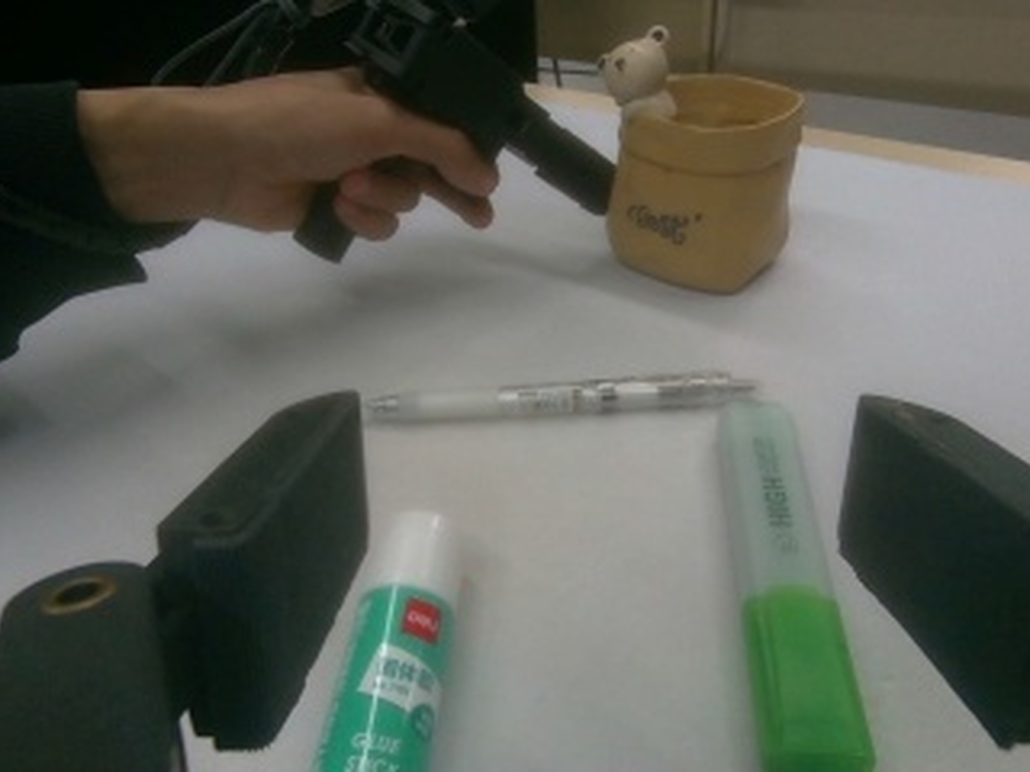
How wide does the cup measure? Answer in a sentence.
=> That'd be about 74 mm.
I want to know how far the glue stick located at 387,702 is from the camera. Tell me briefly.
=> Estimated at 153 mm.
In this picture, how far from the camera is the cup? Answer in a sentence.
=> It's about 282 mm away.
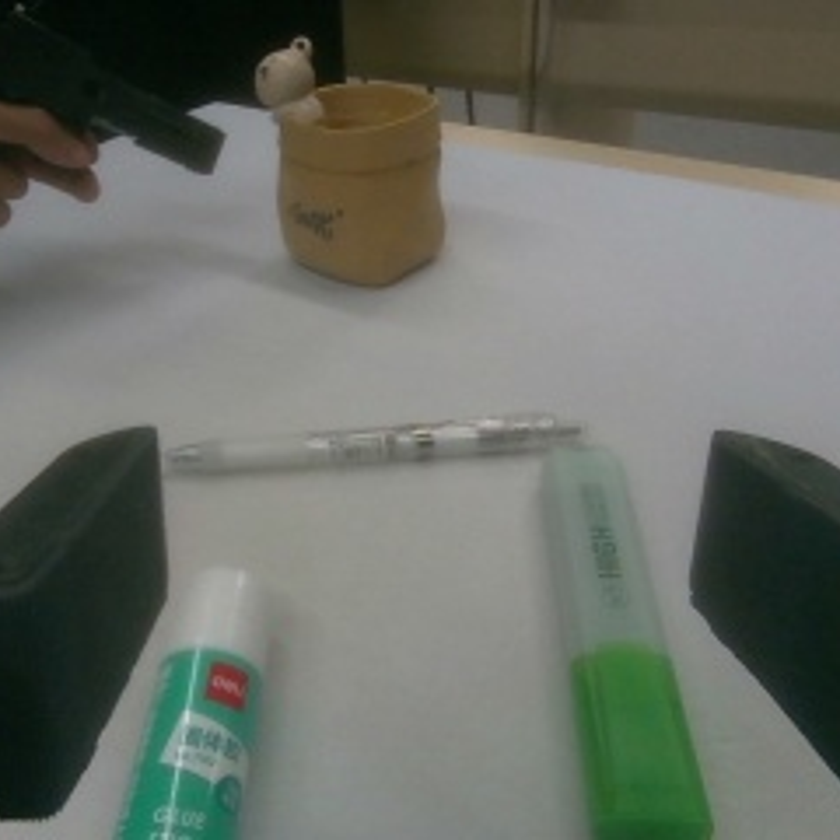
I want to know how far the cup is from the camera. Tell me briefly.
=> Estimated at 338 mm.
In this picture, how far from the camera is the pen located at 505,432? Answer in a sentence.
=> It's about 269 mm away.
